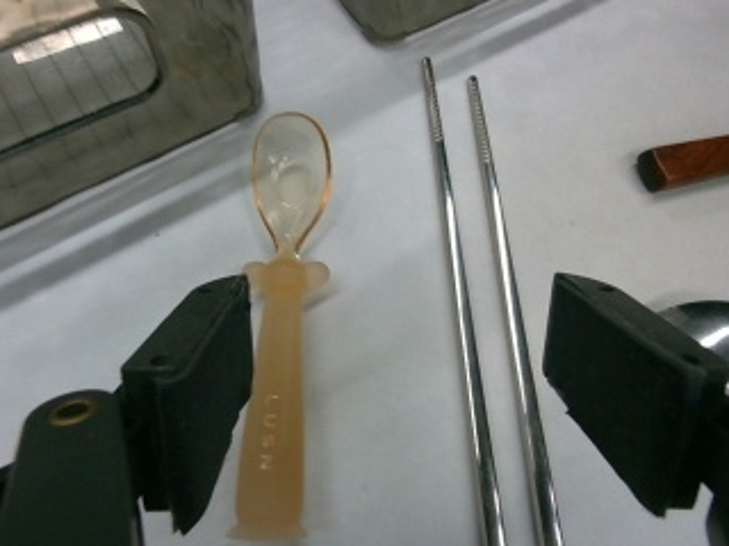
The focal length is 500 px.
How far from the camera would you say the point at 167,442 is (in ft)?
0.216

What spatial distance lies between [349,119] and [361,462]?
12.2 centimetres

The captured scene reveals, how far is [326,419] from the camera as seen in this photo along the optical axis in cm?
14.9

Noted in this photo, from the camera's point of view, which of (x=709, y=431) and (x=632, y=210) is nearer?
(x=709, y=431)

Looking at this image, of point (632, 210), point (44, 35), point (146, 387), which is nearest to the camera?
point (146, 387)

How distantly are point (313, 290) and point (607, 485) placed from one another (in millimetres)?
108

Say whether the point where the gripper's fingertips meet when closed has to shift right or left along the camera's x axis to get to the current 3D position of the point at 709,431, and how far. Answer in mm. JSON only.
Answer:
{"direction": "right", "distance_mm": 39}

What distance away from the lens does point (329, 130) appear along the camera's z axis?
185mm

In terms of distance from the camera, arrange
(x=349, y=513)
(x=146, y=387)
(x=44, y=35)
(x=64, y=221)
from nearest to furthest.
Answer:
(x=146, y=387)
(x=44, y=35)
(x=349, y=513)
(x=64, y=221)

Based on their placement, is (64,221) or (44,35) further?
(64,221)

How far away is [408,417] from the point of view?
5.94 inches

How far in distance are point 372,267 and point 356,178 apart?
0.114ft

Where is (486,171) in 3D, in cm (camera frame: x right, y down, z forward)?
(4.5, -3.8, 18.4)

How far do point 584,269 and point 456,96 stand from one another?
0.272ft

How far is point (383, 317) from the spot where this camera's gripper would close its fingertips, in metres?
0.048

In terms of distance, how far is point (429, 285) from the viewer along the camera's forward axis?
0.547ft

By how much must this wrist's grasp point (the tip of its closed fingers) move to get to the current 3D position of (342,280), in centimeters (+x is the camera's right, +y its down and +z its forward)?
(-1.6, -0.5, 5.1)

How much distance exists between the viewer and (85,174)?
6.21 inches

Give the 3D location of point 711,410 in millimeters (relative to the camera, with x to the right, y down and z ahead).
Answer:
(48, 19, 67)

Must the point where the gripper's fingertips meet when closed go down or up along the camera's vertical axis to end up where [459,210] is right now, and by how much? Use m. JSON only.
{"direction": "up", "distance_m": 0.030}

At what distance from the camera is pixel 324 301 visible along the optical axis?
0.162m

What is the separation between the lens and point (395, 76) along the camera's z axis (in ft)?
0.646

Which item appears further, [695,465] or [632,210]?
[632,210]

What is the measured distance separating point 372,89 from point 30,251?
13.4cm

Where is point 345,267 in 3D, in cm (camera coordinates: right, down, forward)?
(-0.7, -0.2, 16.7)

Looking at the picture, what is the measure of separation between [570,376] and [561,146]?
12.5 centimetres

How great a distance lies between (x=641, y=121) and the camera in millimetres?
199
